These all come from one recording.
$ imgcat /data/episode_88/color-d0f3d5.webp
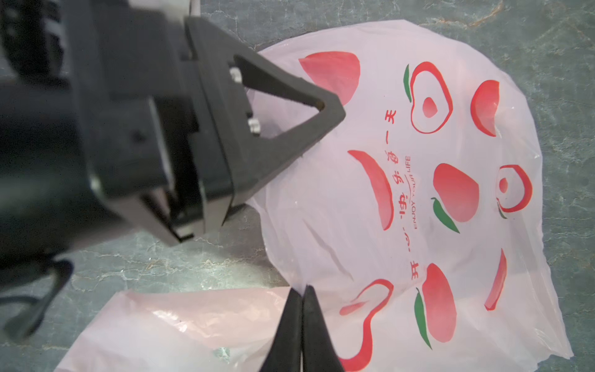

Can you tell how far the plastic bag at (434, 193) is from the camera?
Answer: 22.8 cm
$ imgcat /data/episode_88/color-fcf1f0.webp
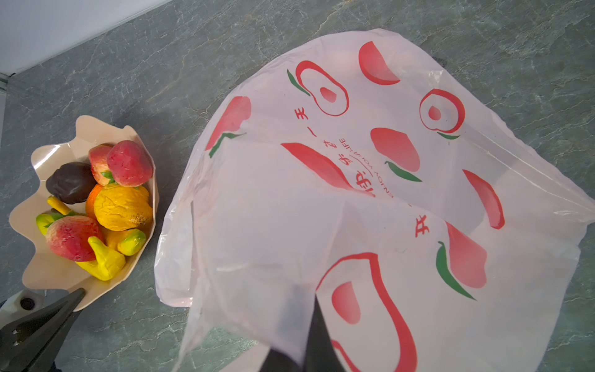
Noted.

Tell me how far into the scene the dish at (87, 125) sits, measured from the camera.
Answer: 31.0 cm
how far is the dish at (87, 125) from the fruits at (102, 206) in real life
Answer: 12.8 cm
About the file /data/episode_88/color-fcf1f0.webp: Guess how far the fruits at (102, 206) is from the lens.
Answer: 27.5 cm
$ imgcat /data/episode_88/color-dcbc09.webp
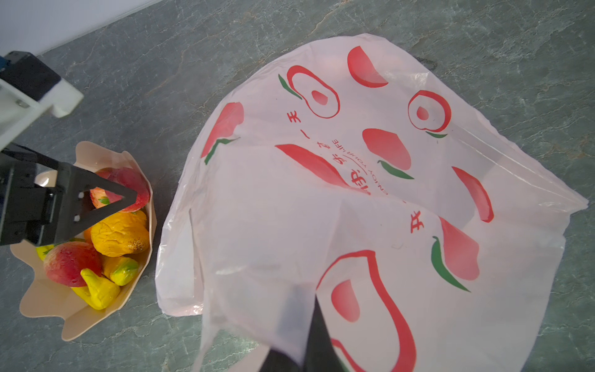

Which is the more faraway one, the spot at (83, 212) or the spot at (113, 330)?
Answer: The spot at (113, 330)
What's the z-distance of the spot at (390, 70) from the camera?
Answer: 26.8 cm
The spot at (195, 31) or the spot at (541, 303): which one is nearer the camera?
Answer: The spot at (541, 303)
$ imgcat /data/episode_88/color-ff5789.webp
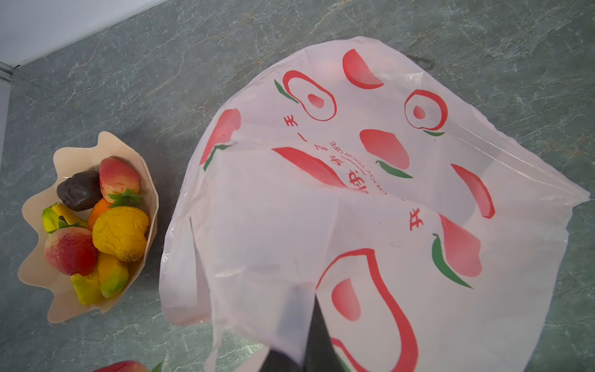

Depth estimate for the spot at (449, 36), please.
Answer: 29.6 cm
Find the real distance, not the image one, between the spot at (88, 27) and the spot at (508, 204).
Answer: 83.6 cm
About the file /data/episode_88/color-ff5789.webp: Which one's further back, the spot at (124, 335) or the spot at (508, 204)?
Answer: The spot at (124, 335)
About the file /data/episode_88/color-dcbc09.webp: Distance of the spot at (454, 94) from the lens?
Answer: 27.6 cm
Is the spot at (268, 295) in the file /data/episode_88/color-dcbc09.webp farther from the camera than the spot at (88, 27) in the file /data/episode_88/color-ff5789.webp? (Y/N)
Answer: N
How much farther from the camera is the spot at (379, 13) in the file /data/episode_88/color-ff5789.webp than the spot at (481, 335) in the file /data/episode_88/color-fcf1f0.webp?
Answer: 12.4 cm
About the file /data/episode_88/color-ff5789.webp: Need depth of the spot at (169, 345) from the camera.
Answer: 31.3 cm
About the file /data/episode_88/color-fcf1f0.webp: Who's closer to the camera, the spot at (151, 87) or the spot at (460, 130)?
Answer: The spot at (460, 130)
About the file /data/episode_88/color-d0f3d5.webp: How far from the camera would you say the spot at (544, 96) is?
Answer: 30.0 cm
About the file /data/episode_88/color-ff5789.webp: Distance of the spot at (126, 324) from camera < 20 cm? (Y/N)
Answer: N
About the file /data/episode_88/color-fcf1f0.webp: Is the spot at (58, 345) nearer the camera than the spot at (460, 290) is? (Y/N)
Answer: N
